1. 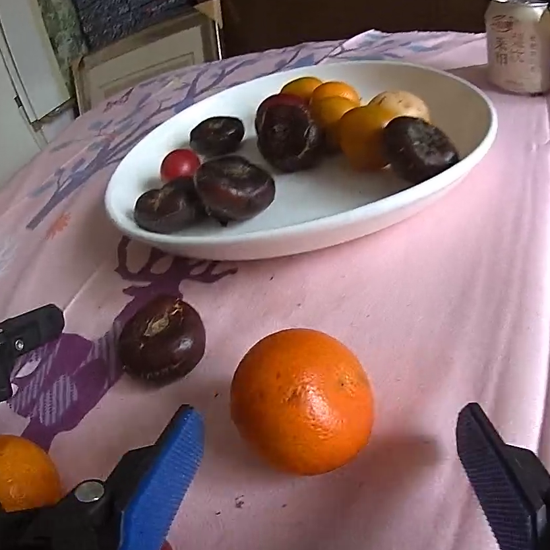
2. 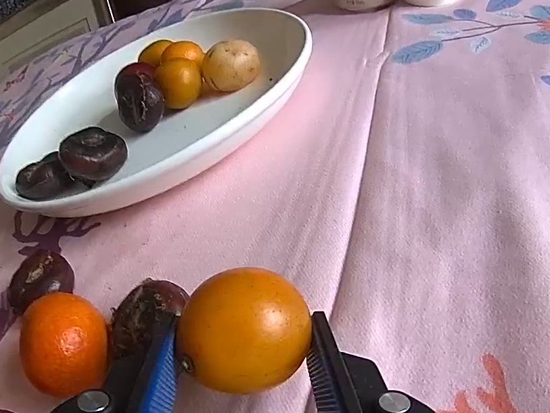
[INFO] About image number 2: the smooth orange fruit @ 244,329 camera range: 10.4 cm
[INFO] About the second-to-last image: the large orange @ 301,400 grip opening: 4.1 cm
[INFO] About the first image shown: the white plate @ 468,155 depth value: 18.3 cm
